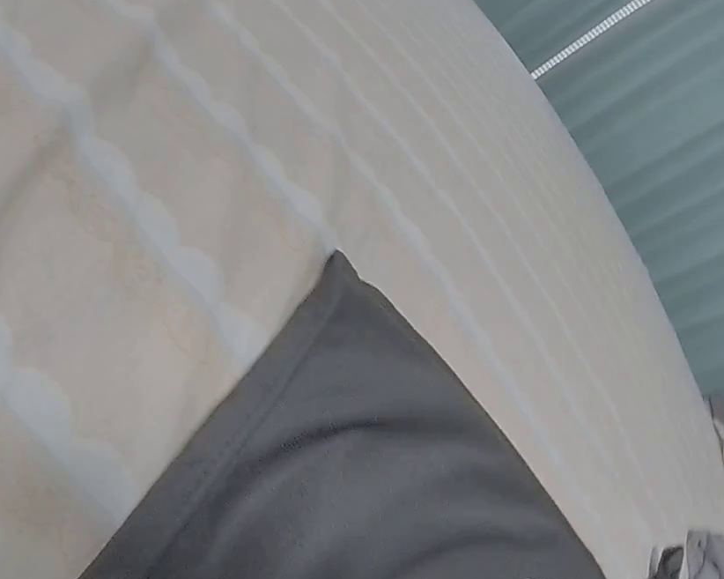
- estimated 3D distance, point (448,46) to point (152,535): 28.2 inches
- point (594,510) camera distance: 13.4 inches
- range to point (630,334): 26.9 inches
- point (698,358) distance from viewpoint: 60.1 inches
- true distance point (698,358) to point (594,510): 63.0 inches
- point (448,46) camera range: 25.7 inches
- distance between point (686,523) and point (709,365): 48.3 inches
